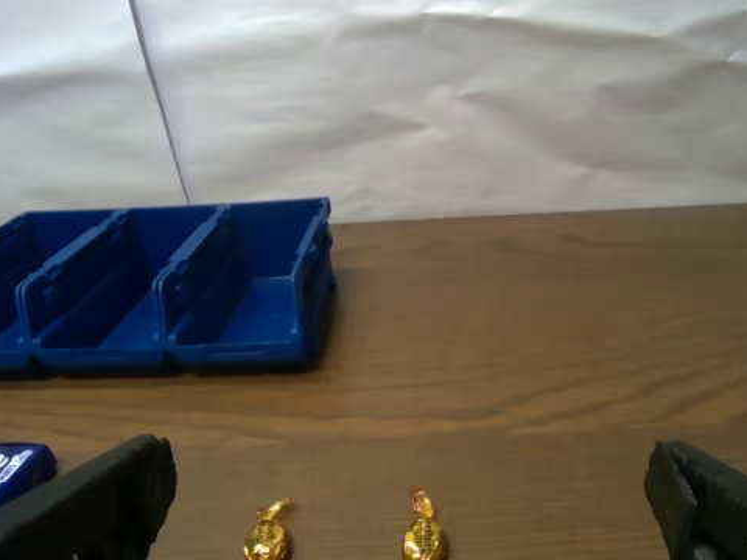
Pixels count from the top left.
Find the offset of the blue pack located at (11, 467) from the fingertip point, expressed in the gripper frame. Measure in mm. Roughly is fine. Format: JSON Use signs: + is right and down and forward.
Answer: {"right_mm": -231, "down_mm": 152, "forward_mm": 125}
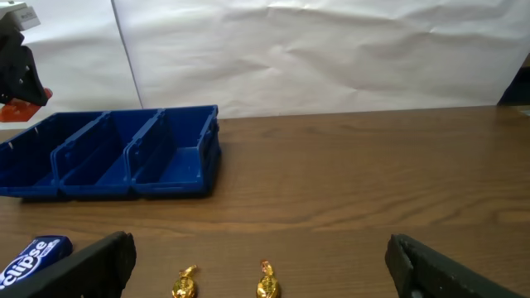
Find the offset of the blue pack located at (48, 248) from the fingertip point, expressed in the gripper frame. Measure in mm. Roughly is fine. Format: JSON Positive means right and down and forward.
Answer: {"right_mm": -231, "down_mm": 152, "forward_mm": 125}
